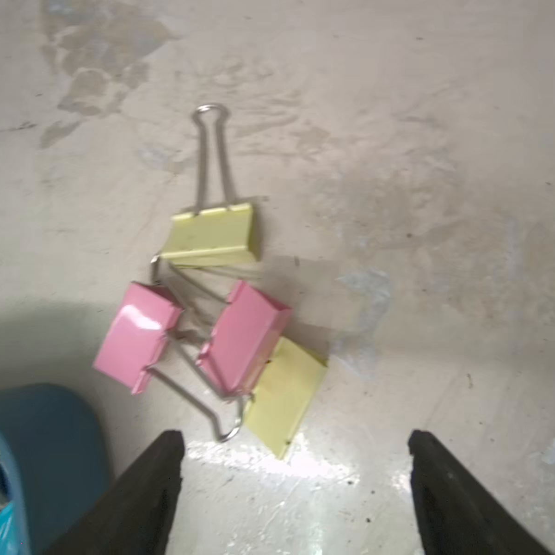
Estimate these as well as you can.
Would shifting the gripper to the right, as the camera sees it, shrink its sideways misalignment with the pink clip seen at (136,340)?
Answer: No
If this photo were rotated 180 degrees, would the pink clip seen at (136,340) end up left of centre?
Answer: No
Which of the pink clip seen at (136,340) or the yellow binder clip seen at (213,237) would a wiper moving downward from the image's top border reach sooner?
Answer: The yellow binder clip
